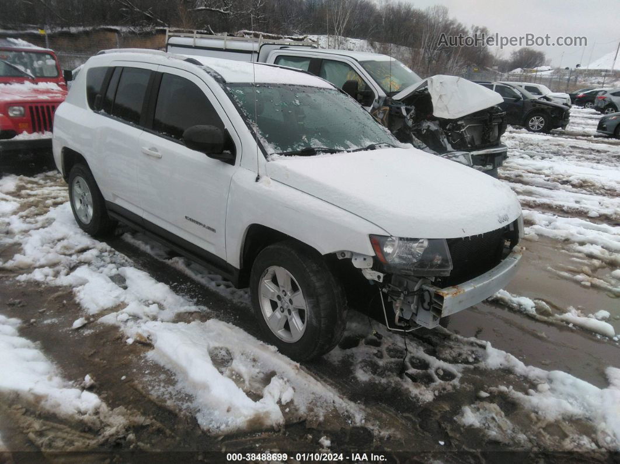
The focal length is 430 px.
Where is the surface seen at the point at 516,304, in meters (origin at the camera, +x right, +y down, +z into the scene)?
(1.96, 0.68, 4.11)

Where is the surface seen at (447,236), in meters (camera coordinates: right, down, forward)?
(0.82, 0.02, 2.58)

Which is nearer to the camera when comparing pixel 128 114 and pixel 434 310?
pixel 434 310

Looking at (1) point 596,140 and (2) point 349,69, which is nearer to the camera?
(2) point 349,69

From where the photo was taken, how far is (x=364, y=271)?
2576 mm

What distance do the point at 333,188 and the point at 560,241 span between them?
168 inches

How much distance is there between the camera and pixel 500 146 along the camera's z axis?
7.17m

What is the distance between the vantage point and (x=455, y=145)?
6832mm

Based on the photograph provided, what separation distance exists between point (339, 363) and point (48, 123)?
22.8ft

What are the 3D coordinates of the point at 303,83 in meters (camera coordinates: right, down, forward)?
(-0.06, -1.38, 4.03)

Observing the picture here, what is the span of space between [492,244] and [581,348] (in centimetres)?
132

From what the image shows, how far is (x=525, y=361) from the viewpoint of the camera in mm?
3307

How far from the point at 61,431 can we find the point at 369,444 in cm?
172

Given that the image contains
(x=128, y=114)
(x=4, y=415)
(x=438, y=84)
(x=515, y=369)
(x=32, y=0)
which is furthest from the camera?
(x=32, y=0)

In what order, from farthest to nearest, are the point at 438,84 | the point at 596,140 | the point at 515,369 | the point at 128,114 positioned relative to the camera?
the point at 596,140
the point at 438,84
the point at 128,114
the point at 515,369

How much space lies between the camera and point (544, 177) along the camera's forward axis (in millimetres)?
8805

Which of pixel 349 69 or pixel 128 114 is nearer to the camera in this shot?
pixel 128 114

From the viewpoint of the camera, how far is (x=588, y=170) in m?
9.47

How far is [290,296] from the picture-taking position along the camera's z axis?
9.76 ft

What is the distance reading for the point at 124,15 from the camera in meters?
33.3

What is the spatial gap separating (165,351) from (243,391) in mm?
714

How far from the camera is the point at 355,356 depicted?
10.6ft

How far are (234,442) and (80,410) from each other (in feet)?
3.10
